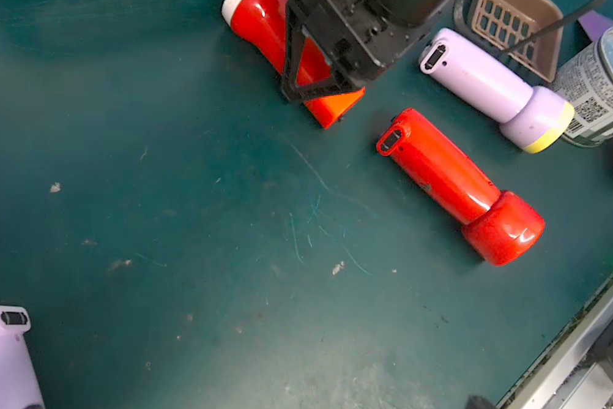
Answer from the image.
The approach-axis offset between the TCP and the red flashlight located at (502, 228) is 15.9 cm.
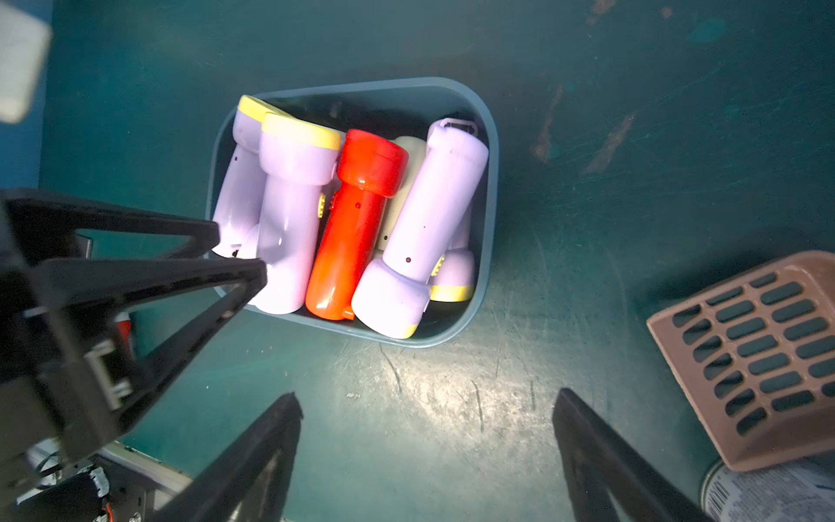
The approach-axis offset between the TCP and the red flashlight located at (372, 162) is 13.2 cm.
